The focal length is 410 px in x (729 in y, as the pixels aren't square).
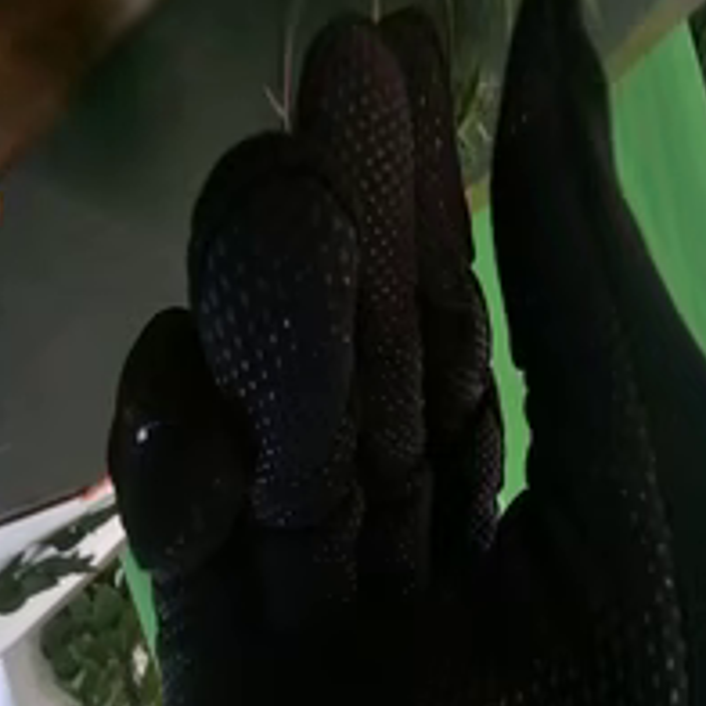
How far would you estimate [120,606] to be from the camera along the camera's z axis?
2.827 metres

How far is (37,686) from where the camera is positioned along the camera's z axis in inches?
97.96

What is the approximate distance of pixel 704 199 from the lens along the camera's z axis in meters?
1.190

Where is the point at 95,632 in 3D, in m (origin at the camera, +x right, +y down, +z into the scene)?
(-1.722, 1.052, 2.711)

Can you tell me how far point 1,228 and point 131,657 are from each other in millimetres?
3306

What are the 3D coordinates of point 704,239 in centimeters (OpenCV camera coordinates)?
(104.6, -19.0, 118.5)

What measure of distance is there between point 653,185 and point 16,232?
1500 mm

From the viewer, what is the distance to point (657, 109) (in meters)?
1.199

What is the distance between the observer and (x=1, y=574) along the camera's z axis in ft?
0.787

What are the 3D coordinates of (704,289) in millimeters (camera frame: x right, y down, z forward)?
(1038, -105, 1174)

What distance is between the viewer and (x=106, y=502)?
276 millimetres

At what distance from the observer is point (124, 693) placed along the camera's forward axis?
273.7 centimetres

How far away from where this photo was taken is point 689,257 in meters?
1.183

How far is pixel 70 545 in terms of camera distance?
0.287m
